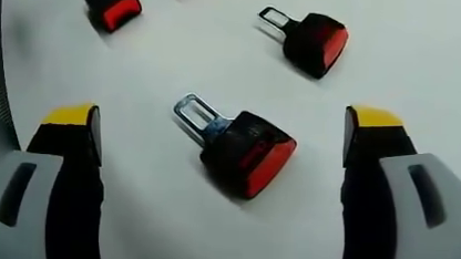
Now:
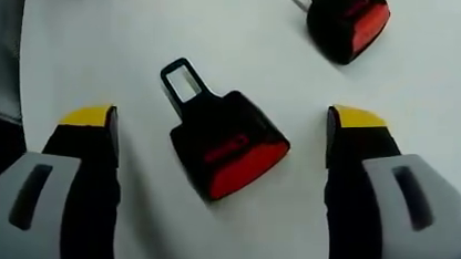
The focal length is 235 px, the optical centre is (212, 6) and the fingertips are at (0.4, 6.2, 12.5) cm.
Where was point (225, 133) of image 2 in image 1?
[249, 141]
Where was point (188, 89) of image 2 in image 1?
[201, 119]
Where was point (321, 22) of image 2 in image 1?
[298, 48]
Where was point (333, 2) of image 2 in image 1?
[302, 33]
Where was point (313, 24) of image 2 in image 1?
[289, 52]
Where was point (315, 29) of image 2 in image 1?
[291, 55]
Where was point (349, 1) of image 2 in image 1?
[316, 29]
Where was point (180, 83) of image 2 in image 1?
[193, 115]
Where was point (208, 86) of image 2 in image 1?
[220, 113]
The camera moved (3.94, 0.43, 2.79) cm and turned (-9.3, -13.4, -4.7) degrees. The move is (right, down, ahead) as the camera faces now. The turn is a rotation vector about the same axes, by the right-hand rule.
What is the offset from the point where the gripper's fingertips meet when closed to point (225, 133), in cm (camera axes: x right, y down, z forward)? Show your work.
Same point in image 1: (249, 141)
Lens distortion: large, but it has little effect on this depth
Corrected for the turn = (249, 141) rotated by (9.3, 13.4, 4.7) degrees = (293, 105)
Parallax in x = 293 - 225 = 68 px
Pixels from centre = 293 - 212 = 81 px
Depth = (focal length * move right - pixels from centre * move ahead) / parallax = (235 * 3.94 - 81 * 2.79) / 68 = (925.9 - 225.99) / 68 = 699.91 / 68 = 10.3 cm
Right of the camera ~ 0.6 cm
Down from the camera ~ 6.2 cm
From the fingertips = (right, down, depth) - fingertips = (0.6, 6.2, 10.3) - (0.4, 6.2, 12.5) = (0.2, 0.0, -2.2) cm
Between the fingers? yes
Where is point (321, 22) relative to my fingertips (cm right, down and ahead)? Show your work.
Same point in image 1: (298, 48)
Lens distortion: too large to triangulate
Estimated depth ~ 14.4 cm
Right of the camera ~ 7.3 cm
Down from the camera ~ 1.1 cm
From the fingertips = (right, down, depth) - fingertips = (7.3, 1.1, 14.4) - (0.4, 6.2, 12.5) = (6.9, -5.1, 1.9) cm
Between the fingers? no
